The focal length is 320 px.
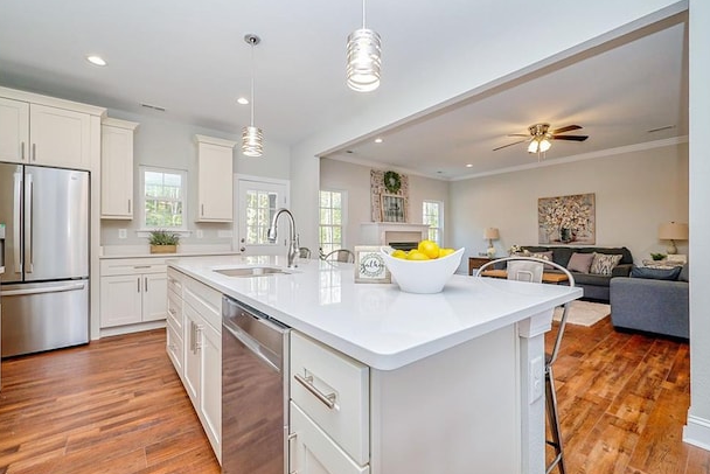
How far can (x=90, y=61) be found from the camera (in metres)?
2.75

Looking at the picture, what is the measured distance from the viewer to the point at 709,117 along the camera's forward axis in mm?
1598

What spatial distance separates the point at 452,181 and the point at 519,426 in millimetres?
7815

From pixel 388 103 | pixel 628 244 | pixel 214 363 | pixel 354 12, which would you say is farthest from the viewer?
pixel 628 244

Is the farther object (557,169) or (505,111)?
(557,169)

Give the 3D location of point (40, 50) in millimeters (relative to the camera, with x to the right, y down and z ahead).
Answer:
(-2608, -1542, 2600)

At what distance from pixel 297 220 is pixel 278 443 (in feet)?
14.3

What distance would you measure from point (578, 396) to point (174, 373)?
296 cm

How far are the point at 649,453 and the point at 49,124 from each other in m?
5.14

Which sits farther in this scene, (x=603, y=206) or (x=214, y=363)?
(x=603, y=206)

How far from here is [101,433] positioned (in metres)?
1.76

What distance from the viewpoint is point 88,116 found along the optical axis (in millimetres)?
3240

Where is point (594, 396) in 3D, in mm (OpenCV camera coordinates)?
(1617, 1075, 2188)

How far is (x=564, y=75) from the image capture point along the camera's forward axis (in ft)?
9.93

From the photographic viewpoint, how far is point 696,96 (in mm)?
1637

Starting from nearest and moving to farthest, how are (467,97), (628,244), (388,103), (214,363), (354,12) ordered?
(214,363) → (354,12) → (467,97) → (388,103) → (628,244)

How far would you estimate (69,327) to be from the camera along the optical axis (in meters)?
3.06

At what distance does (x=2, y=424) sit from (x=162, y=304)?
1924 mm

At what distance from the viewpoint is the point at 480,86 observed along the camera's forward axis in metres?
2.55

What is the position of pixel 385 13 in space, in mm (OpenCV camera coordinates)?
(209, -1536, 2184)

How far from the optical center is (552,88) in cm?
328

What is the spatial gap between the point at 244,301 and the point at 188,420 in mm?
1285

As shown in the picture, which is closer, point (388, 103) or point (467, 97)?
point (467, 97)
